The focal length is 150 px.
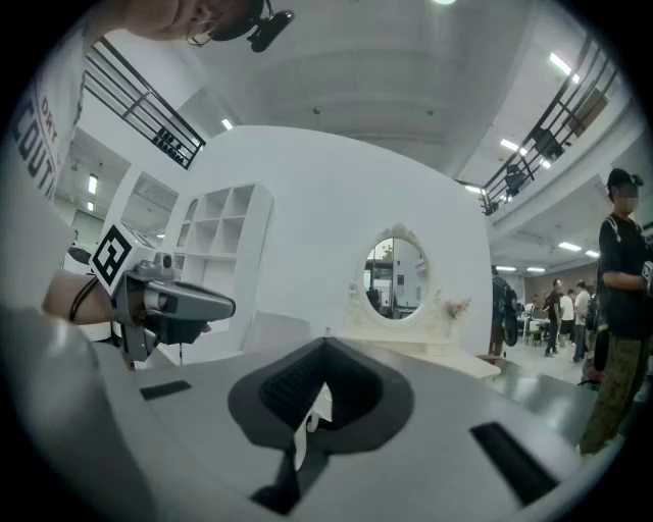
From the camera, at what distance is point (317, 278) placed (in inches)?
43.61

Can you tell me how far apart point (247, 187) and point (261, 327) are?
113.0cm

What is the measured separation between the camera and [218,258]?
3.644 ft

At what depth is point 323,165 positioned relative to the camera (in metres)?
1.32

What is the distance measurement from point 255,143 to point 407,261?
7.455 ft

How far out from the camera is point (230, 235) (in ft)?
3.83

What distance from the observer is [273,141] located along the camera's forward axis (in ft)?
5.12

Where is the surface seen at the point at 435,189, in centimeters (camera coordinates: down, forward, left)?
(-62.6, 108.7, -91.6)

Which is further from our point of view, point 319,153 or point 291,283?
point 319,153

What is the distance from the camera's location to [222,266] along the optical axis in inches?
51.04

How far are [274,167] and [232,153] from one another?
0.98 m

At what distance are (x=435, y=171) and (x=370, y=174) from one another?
0.63 m

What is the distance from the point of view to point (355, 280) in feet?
3.32

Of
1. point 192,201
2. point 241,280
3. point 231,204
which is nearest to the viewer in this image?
point 241,280

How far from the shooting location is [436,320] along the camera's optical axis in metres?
0.86

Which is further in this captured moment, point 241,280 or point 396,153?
point 396,153

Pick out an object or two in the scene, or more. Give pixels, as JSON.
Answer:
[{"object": "mirror", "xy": [397, 278]}]

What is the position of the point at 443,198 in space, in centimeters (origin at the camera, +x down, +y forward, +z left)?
(-53.5, 105.6, -96.4)
